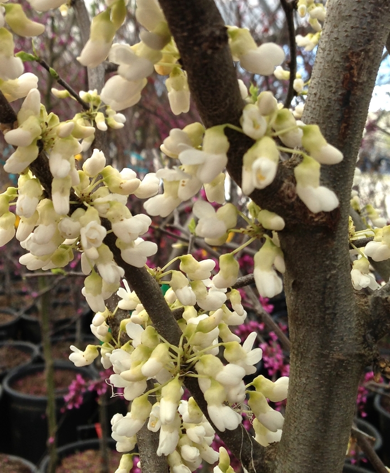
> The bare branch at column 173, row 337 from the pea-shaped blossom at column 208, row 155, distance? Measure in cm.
approx. 10.5 cm
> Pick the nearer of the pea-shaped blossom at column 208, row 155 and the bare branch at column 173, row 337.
the pea-shaped blossom
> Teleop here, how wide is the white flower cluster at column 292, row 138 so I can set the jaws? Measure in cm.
approx. 5.2 cm
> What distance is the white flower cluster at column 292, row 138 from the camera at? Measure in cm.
approx. 25.6 cm
